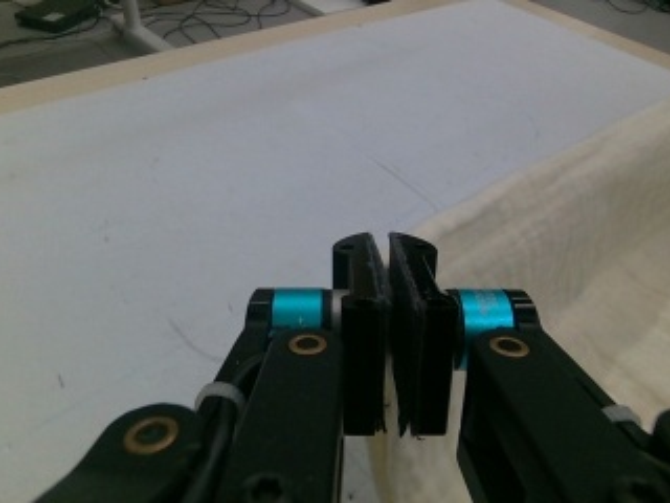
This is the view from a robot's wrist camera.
**Guess how far the spot at (296, 353) is from the lens. Tell me briefly.**
Somewhere near 6.9 centimeters.

**camera to the spot at (664, 28) distance pls
Answer in a sentence.**
It's 246.6 centimeters away.

**From the camera, how far is the spot at (49, 428)? Answer in a sentence.**
The camera is 15.2 centimeters from the spot at (49, 428).

**Compute the depth of the spot at (164, 91) in camera coordinates. Tell me briefly.**
About 30.7 centimeters.

**distance from camera to the spot at (338, 59)? Tell me briefly.**
Around 36.0 centimeters.

